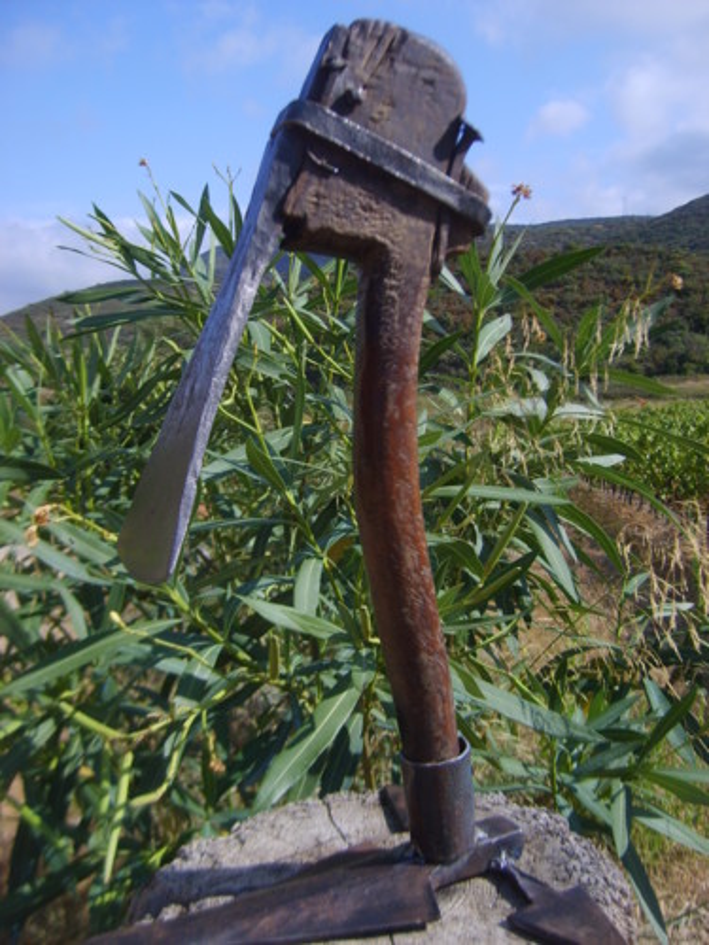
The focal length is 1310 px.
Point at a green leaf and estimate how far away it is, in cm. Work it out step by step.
Location: (522, 709)
Edge pixels: (450, 664), (600, 739)
Apparent size = sqrt((600 - 450)**2 + (739 - 664)**2) = 168 px
Real size ~ 11.0 cm
Depth = focal length * real size / apparent size = 1310 * 11.0 / 168 = 85.8 cm
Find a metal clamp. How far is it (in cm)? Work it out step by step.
Location: (388, 155)
Edge pixels: (286, 106), (488, 208)
Apparent size = sqrt((488 - 286)**2 + (208 - 106)**2) = 226 px
Real size ~ 10.4 cm
Depth = focal length * real size / apparent size = 1310 * 10.4 / 226 = 60.3 cm
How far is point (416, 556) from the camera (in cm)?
65.2
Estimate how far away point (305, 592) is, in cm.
86.9
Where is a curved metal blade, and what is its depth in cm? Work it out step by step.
Location: (207, 382)
Edge pixels: (138, 579), (290, 133)
Apparent size = sqrt((290 - 138)**2 + (579 - 133)**2) = 471 px
Real size ~ 21.1 cm
Depth = focal length * real size / apparent size = 1310 * 21.1 / 471 = 58.7 cm
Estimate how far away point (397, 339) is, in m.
0.632
